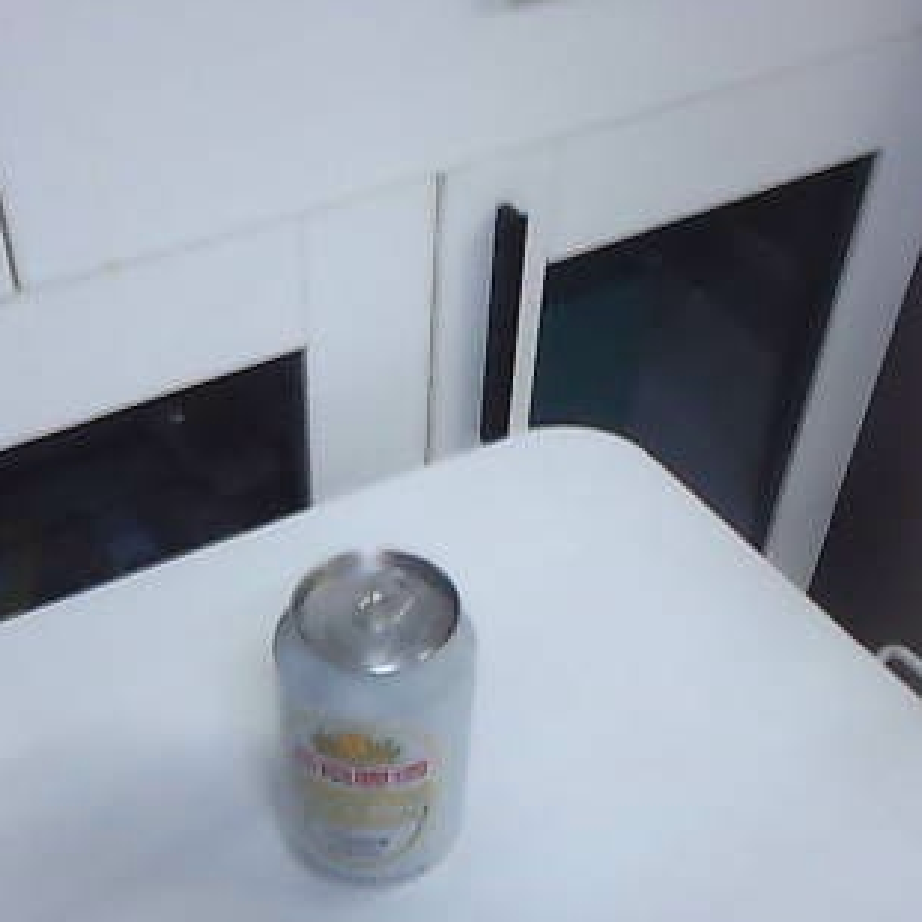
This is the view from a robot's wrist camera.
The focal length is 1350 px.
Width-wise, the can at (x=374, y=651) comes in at 2.4 inches.
